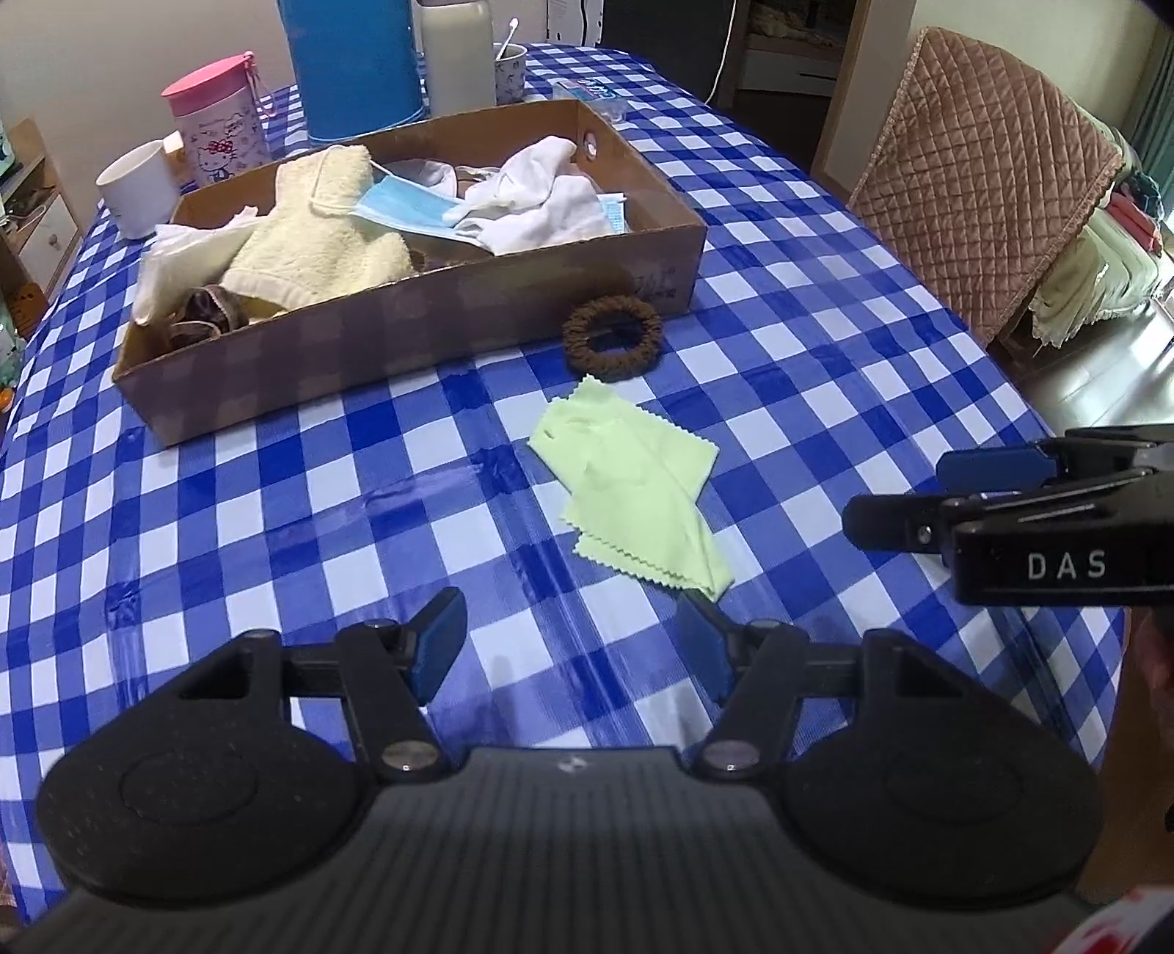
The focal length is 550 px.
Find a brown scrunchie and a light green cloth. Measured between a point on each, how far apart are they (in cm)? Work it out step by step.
Brown scrunchie: at (613, 338), depth: about 30.2 cm
Light green cloth: at (636, 492), depth: about 24.6 cm
Difference in the image plane: about 8.4 cm
Depth difference = 30.2 - 24.6 = 5.6 cm
Straight-line distance = sqrt(difference in the image plane^2 + depth difference^2) = sqrt(8.4^2 + 5.6^2) = 10.1 cm
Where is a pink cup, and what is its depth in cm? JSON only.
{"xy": [217, 124], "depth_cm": 35.8}
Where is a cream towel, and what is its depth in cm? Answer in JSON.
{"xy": [316, 235], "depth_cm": 27.6}
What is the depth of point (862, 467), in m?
0.272
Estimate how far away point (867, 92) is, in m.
1.451
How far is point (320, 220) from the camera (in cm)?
27.9
